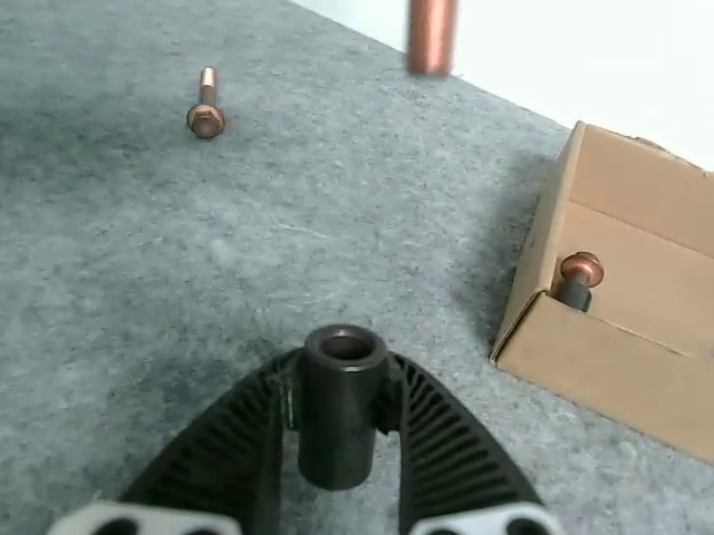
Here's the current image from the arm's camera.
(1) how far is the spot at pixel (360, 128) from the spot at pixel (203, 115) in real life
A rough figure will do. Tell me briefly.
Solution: I'd say 10 cm.
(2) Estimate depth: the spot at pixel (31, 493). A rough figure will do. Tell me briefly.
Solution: Approximately 15 cm.
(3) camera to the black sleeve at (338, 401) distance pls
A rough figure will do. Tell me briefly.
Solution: It's about 11 cm away.
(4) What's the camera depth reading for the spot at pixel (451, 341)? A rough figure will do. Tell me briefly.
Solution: Estimated at 23 cm.
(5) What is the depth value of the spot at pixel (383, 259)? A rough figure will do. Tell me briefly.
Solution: Somewhere near 25 cm.
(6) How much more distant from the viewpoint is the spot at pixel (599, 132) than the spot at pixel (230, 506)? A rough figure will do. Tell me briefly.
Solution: Roughly 21 cm farther from the camera.
